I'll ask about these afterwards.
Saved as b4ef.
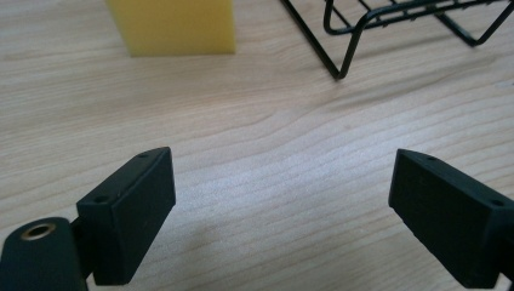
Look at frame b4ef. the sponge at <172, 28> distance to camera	15 centimeters.
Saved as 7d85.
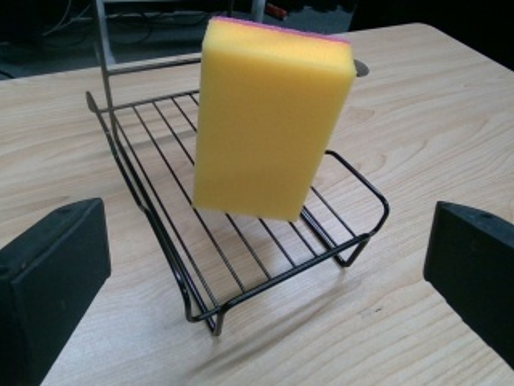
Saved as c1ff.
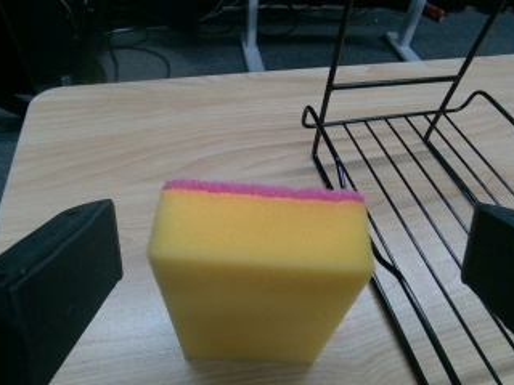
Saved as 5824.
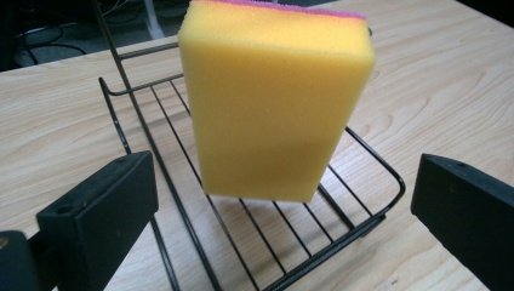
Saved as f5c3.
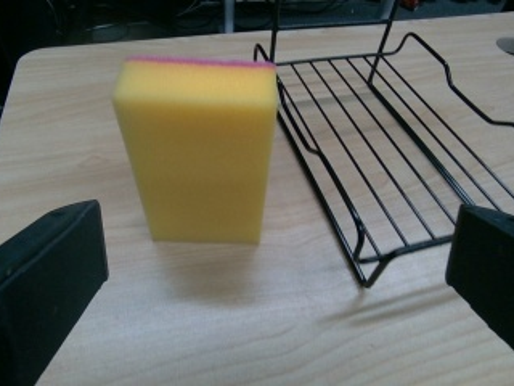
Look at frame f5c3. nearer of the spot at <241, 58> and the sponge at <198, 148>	The sponge at <198, 148>.
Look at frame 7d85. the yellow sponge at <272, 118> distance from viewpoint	17 centimeters.
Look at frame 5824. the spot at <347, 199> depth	22 centimeters.
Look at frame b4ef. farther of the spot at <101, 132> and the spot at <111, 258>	The spot at <101, 132>.
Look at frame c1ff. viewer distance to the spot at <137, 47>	151 centimeters.
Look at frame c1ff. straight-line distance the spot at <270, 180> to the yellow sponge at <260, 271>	16 centimeters.
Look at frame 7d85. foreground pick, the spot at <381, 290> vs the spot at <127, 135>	The spot at <381, 290>.
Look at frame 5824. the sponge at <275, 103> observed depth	11 centimeters.
